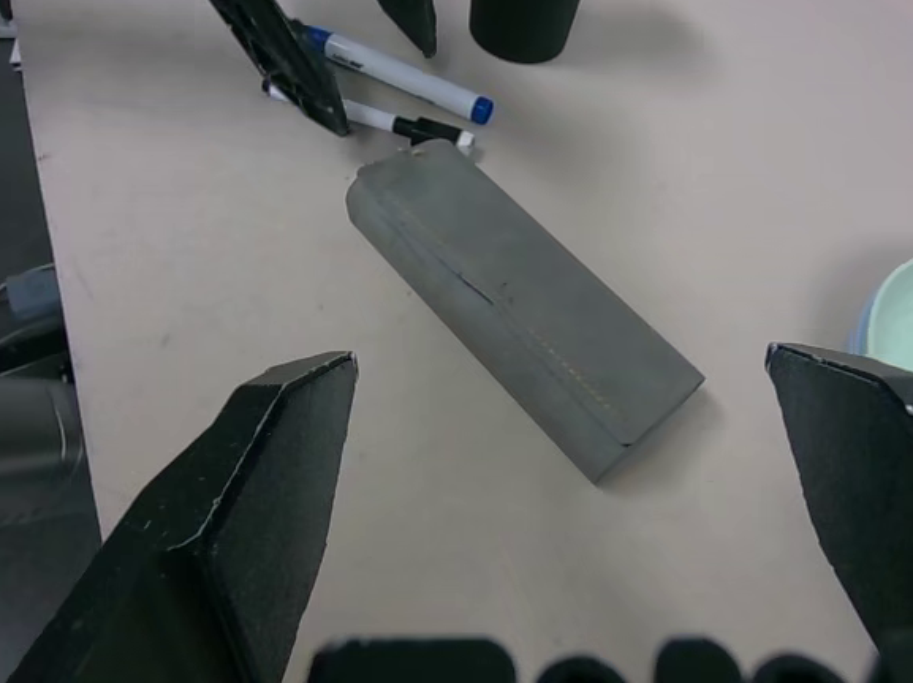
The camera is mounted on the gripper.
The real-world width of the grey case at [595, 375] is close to 55 mm.
